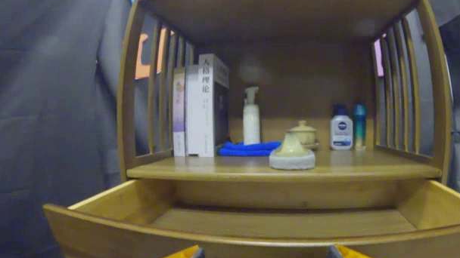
What's the 3D distance the countertop stand upright books @ (201, 105) to the white pump bottle @ (251, 116) (mm)? Digits only.
Answer:
158
Tell me how much more distant the white pump bottle @ (251, 116) is than the countertop stand upright books @ (201, 105). In mm, please. Digits only.
Answer:
95
What is the true 3D distance from the point at (284, 129) to the folded blue cloth @ (246, 148) (mm)? Digits only.
Answer:
176
